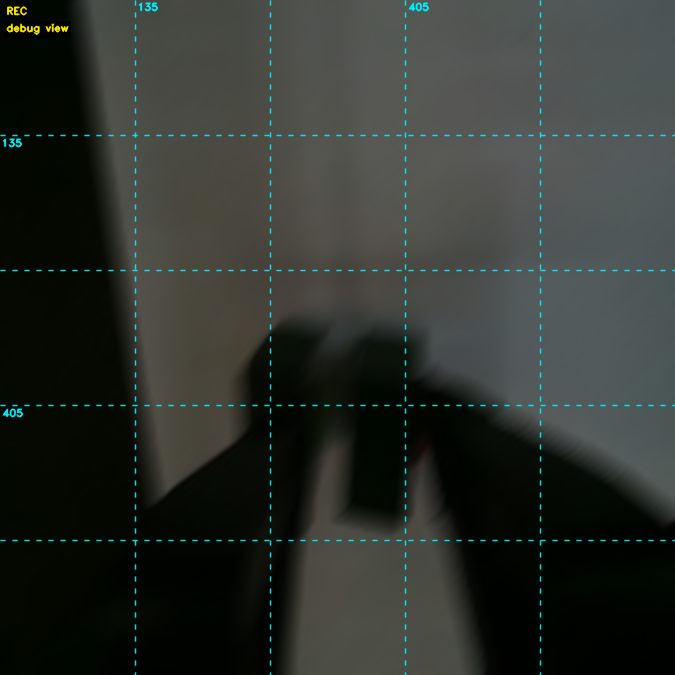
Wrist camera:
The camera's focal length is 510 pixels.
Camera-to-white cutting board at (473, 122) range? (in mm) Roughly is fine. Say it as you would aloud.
One hundred sixty-four millimetres.
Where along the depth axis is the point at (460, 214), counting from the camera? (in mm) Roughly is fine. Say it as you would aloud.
One hundred seventy-two millimetres.
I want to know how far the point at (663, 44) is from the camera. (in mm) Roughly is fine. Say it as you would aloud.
One hundred forty-nine millimetres.
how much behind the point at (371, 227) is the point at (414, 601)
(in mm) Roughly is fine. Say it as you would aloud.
Thirty-one millimetres.
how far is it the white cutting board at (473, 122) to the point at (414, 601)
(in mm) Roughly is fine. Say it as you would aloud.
One hundred forty millimetres.
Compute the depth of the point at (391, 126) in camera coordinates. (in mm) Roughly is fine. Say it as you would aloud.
One hundred sixty-eight millimetres.
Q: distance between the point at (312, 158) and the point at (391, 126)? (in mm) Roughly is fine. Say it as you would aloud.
Twenty-eight millimetres.
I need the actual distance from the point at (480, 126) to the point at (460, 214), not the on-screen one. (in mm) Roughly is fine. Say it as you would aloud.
Twenty-two millimetres.
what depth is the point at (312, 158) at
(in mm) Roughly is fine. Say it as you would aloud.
One hundred seventy-five millimetres.
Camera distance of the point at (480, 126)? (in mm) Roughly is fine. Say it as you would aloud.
One hundred sixty-four millimetres.
